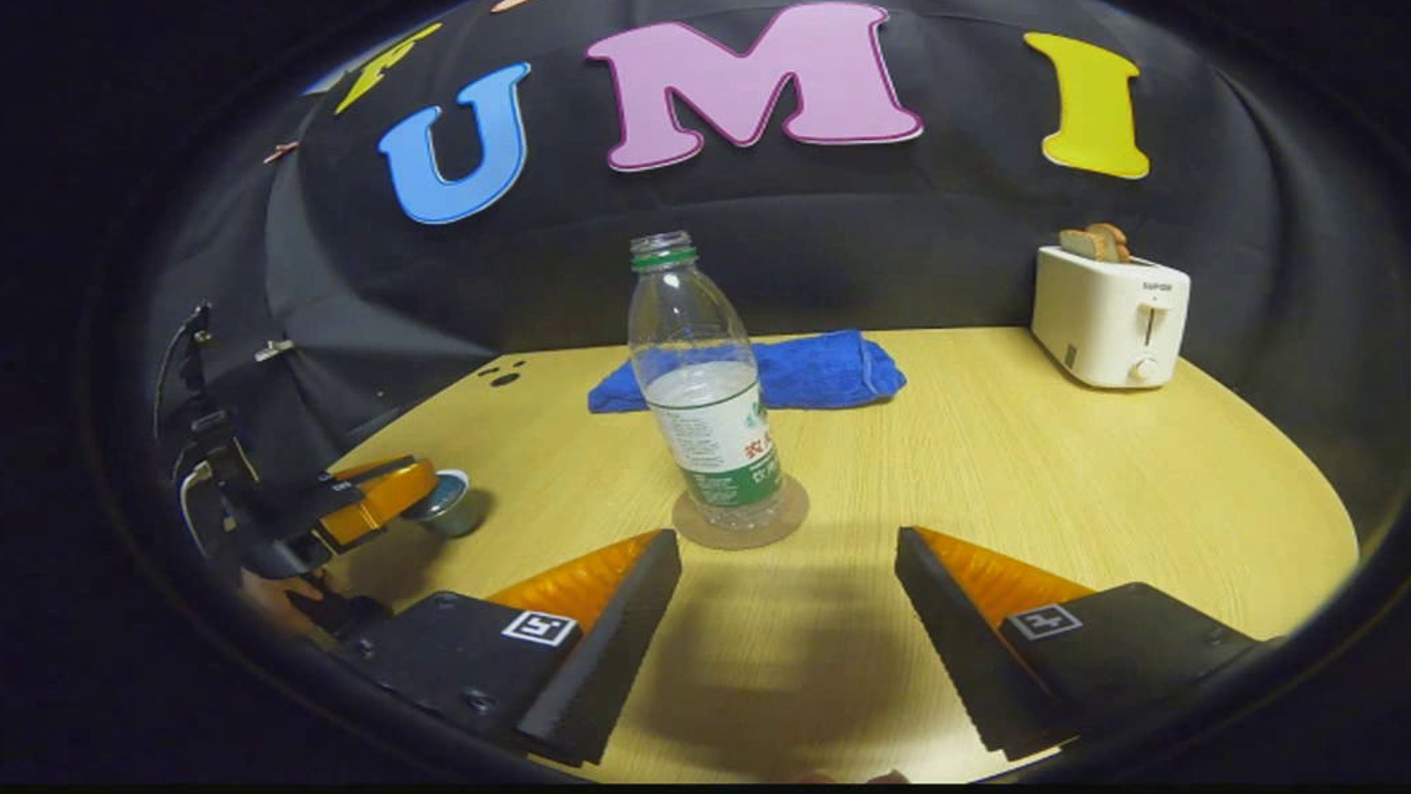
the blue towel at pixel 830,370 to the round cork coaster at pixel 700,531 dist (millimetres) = 281
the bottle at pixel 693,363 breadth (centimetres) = 6
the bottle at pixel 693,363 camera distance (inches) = 8
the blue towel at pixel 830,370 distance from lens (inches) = 20
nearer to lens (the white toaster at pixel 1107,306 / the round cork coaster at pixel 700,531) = round cork coaster
